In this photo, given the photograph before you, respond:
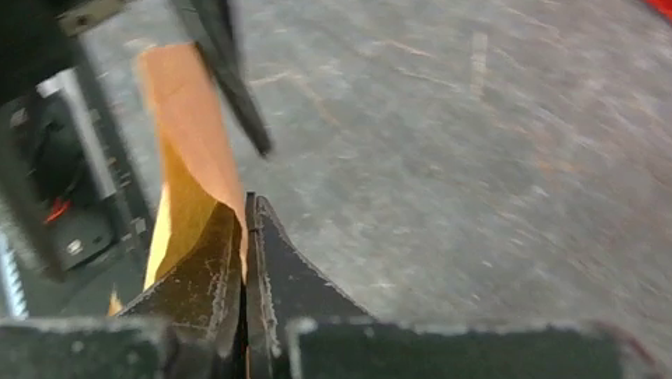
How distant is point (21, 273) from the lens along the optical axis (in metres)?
0.537

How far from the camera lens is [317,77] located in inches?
21.92

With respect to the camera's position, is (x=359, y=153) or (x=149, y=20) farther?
(x=149, y=20)

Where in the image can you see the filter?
[188,144]

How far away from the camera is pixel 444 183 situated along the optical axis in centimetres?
49.5

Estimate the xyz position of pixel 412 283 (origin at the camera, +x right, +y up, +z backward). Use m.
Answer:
(0.055, -0.069, -0.472)

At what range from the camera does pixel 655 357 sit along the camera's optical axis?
0.425 m

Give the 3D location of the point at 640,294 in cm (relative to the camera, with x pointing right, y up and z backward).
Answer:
(20.1, -6.9, -44.1)

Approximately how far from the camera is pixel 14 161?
0.189 metres

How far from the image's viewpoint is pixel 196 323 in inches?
2.96

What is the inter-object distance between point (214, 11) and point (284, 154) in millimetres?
363

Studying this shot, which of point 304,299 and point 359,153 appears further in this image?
point 359,153

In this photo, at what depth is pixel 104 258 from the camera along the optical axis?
52.7cm

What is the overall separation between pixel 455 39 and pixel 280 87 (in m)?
0.162

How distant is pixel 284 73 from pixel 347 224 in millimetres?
164

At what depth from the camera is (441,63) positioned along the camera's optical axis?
1.758ft

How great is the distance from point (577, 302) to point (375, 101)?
0.220 m

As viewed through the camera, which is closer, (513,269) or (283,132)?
(513,269)
